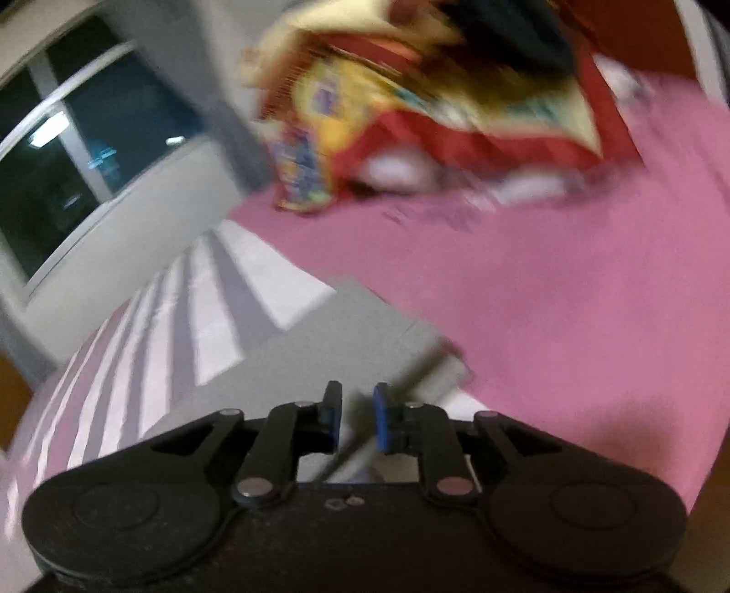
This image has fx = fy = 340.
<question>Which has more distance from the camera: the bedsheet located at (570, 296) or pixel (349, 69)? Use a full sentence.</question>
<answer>Of pixel (349, 69) and the bedsheet located at (570, 296), the one with the larger depth is pixel (349, 69).</answer>
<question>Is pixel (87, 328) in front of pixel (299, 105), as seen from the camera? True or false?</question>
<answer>false</answer>
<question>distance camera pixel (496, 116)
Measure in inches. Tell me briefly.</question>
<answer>Measured from the camera, pixel (496, 116) is 12.6 inches away.</answer>
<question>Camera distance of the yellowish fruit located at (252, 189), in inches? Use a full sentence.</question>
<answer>I can't answer that: there isn't a yellowish fruit in the photo.</answer>
